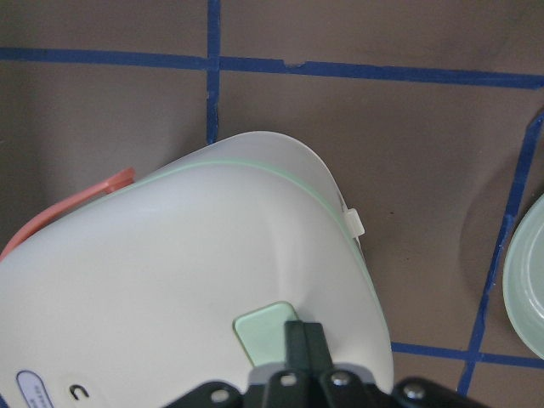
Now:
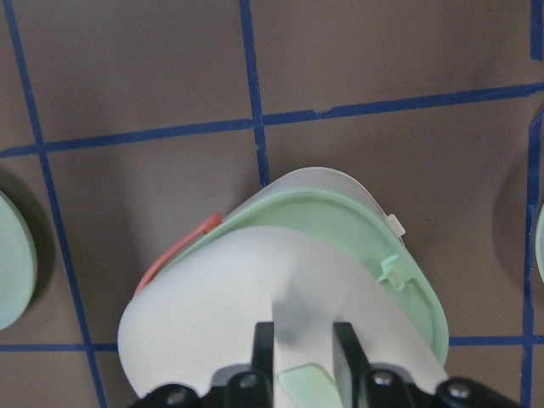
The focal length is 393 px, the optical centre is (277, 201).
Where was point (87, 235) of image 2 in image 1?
out of view
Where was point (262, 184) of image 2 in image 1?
[208, 140]
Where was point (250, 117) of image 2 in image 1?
[204, 56]
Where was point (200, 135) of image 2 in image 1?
[139, 67]
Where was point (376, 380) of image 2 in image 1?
on the gripper
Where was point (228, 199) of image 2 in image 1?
[165, 152]
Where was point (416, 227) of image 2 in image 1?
[378, 219]
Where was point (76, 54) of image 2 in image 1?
out of view
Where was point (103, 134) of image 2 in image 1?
[16, 45]
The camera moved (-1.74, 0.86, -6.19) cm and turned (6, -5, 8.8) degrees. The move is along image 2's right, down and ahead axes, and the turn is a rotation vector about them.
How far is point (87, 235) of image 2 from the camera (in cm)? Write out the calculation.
Same point in image 1: out of view, so can't triangulate
Estimated depth ≈ 44.1 cm
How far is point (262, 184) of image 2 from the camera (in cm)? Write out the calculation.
Same point in image 1: (208, 140)
Lens distortion: small
With the camera's turn undone = (208, 140) rotated by (-6, 5, -8.8) degrees = (238, 190)
Disparity in x = 238 - 262 = -24 px
Pixels from centre = 238 - 277 = -39 px
Depth = (focal length × move right - pixels from centre × move ahead) / disparity = (393 × (-1.74) - (-39) × (-6.19)) / (-24) = (-683.82 - 241.41) / (-24) = -925.23 / (-24) = 38.6 cm
